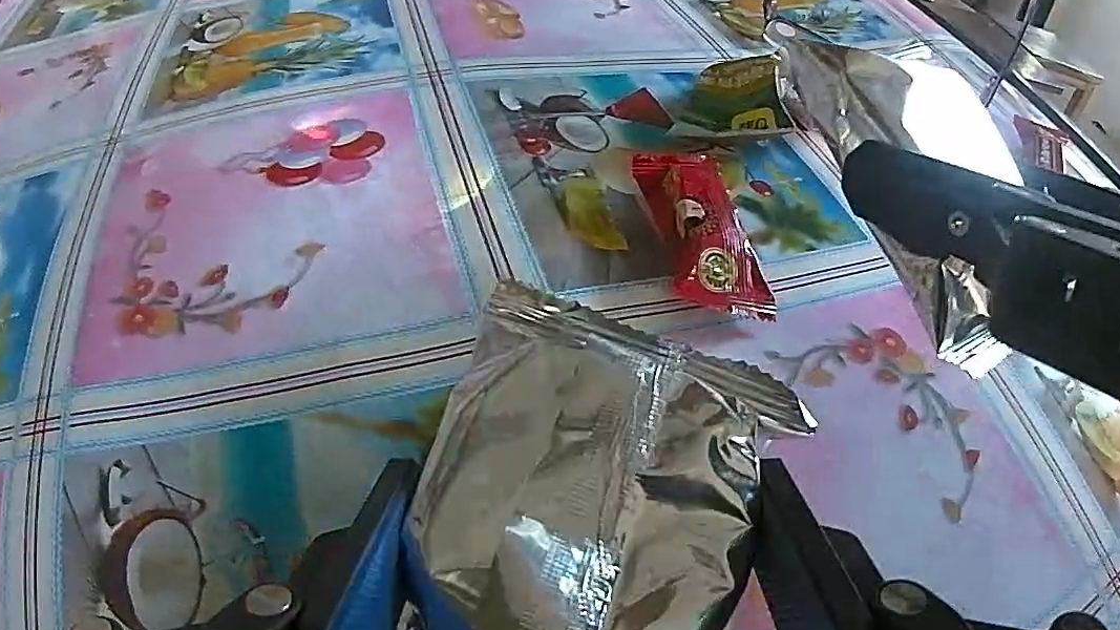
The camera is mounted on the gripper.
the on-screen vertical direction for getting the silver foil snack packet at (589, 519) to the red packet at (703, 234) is up
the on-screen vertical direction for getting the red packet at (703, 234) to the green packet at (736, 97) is up
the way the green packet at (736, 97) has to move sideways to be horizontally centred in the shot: left.
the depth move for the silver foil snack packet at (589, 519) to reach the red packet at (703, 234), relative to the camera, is farther
